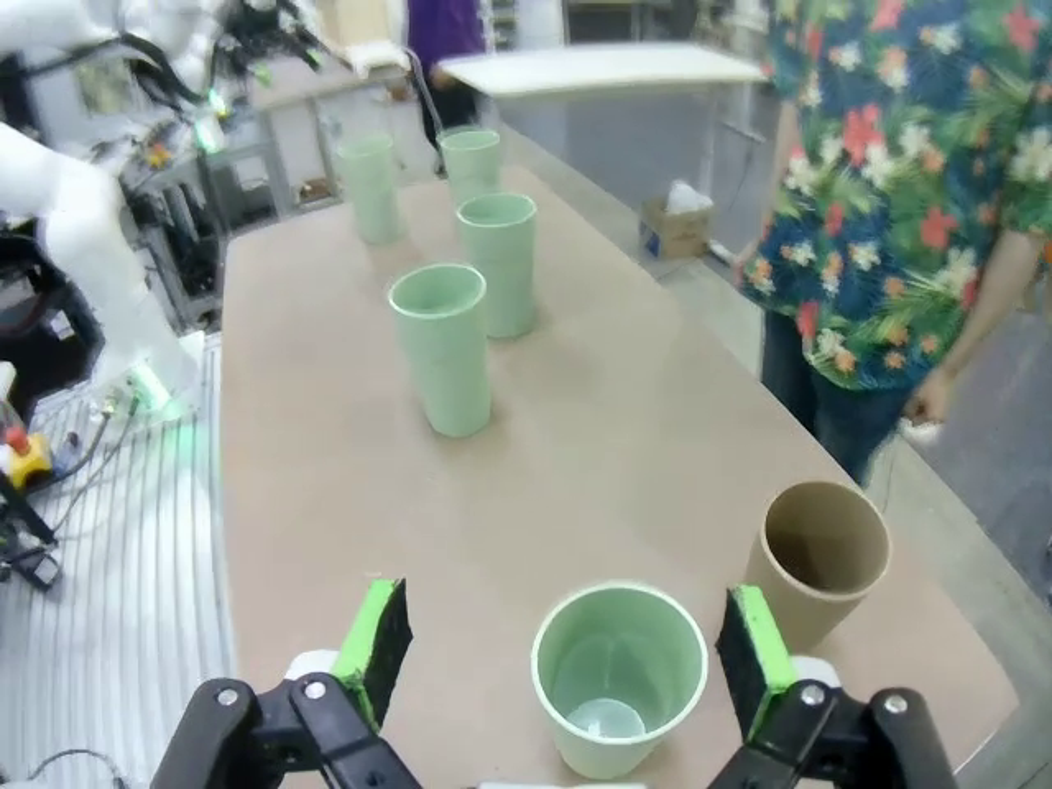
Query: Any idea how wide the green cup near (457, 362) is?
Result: 0.075 meters
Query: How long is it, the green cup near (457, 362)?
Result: 0.171 meters
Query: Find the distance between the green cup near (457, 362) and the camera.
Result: 0.538 meters
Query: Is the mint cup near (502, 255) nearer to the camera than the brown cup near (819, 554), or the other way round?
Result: the brown cup
